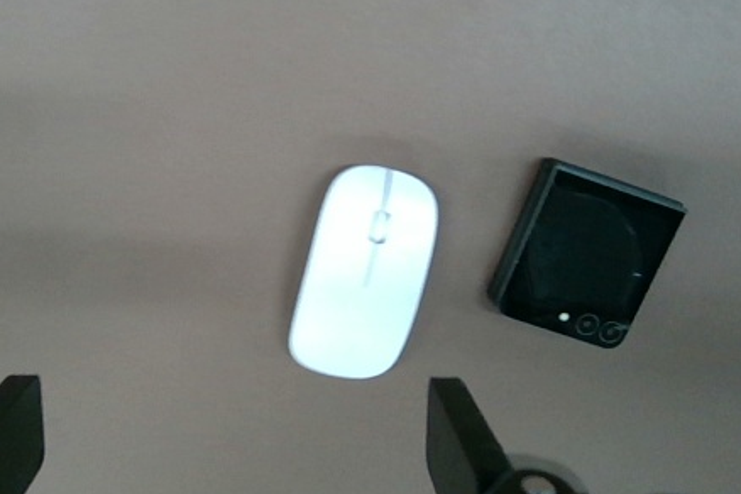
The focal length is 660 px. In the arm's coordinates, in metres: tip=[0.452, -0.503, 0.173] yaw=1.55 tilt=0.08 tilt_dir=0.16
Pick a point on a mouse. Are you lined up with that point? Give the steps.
Mouse: pixel (374, 239)
Spot straight below the gripper: (251, 232)
Gap right in the image ≈ 0.060 m
Gap up in the image ≈ 0.000 m
Image right, in the arm's axes = (cos(yaw), sin(yaw)) = (cos(1.55), sin(1.55)) = (0.021, 1.000)
Image up, in the arm's axes = (-sin(yaw), cos(yaw)) = (-1.000, 0.021)
Move = gap right · image right + gap up · image up = 0.060 · (0.021, 1.000) + 0.000 · (-1.000, 0.021) = (0.001, 0.060) m
New position = tip + move = (0.452, -0.503) + (0.001, 0.060) = (0.453, -0.443) m
Length of the move = √(0.001² + 0.060²) = 0.060 m
Lined up (within 0.02 m)? 0.060 ≥ 0.02, so no
